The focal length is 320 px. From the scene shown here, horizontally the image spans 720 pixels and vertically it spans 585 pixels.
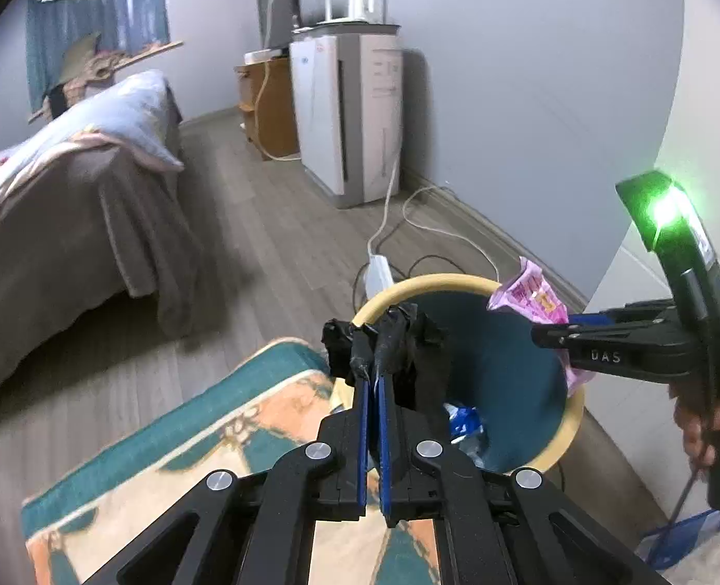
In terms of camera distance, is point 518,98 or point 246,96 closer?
point 518,98

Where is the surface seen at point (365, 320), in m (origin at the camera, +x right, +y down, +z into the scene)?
(0.006, 0.030, 0.336)

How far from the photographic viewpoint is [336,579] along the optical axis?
17.8cm

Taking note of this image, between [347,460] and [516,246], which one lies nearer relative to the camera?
[347,460]

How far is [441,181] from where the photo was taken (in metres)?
0.937

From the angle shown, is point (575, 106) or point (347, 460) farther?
point (575, 106)

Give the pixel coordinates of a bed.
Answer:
(64, 215)

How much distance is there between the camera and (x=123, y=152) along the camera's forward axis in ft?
1.502

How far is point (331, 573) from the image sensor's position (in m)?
0.182

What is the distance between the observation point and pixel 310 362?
34.3 centimetres

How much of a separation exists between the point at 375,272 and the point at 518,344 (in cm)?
39.0

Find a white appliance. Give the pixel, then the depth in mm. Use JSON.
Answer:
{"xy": [353, 117], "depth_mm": 823}

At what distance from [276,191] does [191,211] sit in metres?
0.349

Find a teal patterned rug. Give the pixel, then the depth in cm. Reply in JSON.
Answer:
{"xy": [193, 458], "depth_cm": 25.1}

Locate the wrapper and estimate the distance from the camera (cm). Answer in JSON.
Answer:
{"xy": [527, 296], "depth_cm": 23.2}

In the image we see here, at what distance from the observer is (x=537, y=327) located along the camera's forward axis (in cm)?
21.5

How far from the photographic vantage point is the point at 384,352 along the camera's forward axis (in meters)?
0.124

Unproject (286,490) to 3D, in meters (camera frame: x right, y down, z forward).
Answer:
(-0.017, 0.044, 0.060)

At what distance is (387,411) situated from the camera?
92 mm

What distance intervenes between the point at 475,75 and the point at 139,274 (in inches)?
34.97

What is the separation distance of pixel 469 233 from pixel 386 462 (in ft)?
2.878
